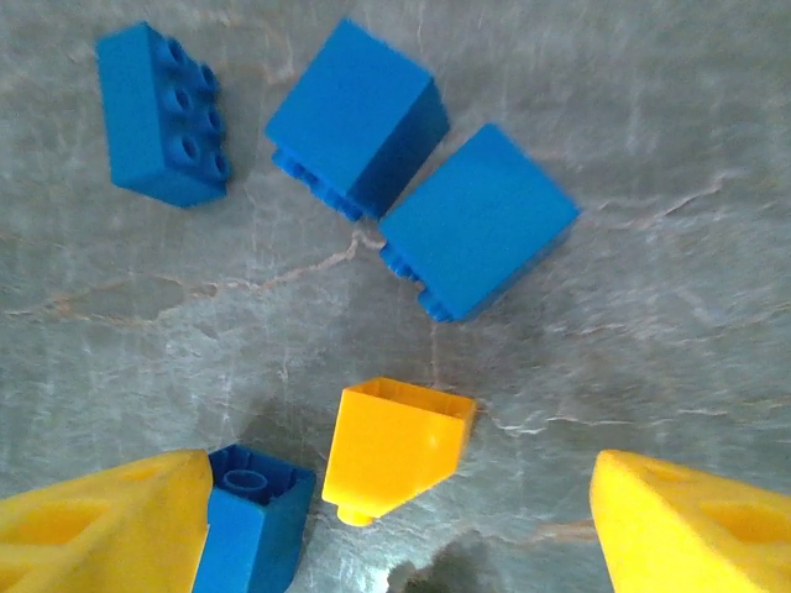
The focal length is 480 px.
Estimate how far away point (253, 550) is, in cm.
12.5
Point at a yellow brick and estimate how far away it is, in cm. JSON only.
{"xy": [398, 446], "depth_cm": 11.8}
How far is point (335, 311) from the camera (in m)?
0.158
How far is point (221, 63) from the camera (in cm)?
17.5
